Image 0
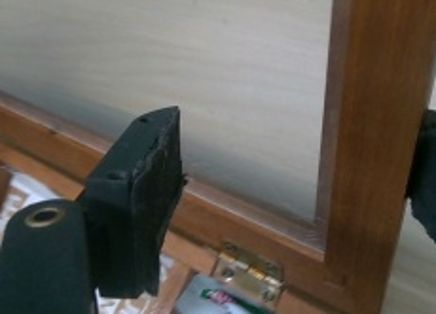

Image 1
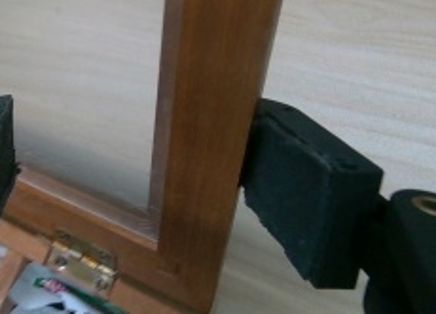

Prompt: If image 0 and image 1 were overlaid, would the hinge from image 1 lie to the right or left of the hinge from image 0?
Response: left

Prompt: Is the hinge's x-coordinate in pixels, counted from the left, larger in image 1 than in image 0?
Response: no

